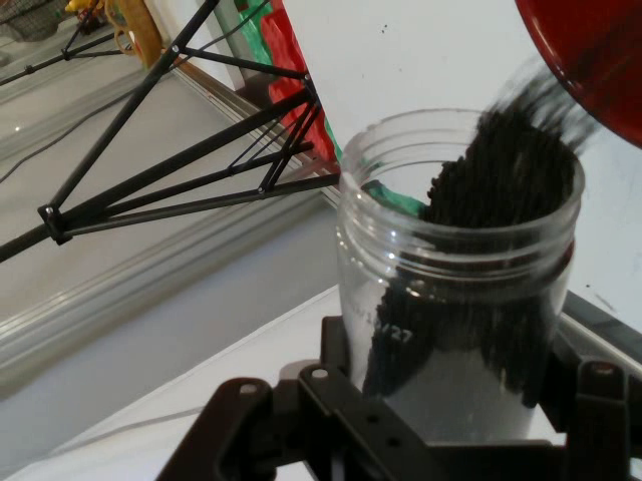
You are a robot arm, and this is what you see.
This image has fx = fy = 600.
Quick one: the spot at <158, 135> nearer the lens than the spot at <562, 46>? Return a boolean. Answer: False
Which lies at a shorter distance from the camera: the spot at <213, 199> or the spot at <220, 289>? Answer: spot at <213, 199>
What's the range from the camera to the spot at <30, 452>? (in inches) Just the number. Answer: 34.7
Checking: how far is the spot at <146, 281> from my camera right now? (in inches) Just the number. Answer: 43.7
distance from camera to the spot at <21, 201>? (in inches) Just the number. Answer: 72.7
